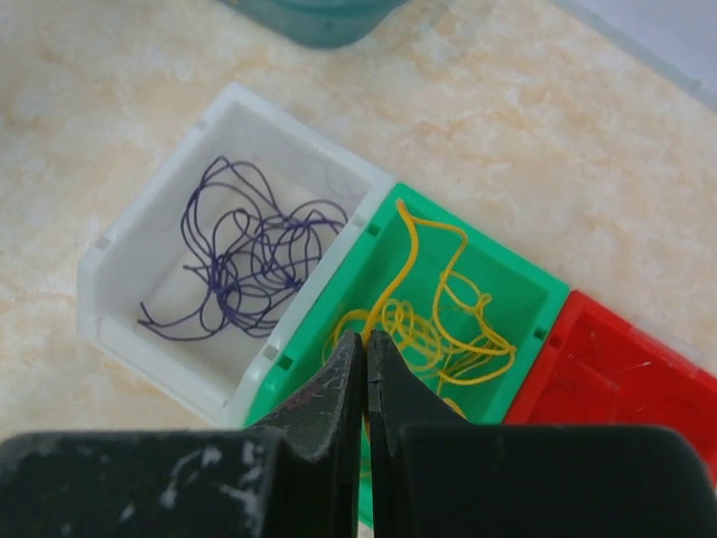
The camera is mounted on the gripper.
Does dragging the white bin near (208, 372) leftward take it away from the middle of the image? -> yes
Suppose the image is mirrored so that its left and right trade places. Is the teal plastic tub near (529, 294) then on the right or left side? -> left
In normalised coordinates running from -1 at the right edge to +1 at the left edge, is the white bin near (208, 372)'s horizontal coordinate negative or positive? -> positive
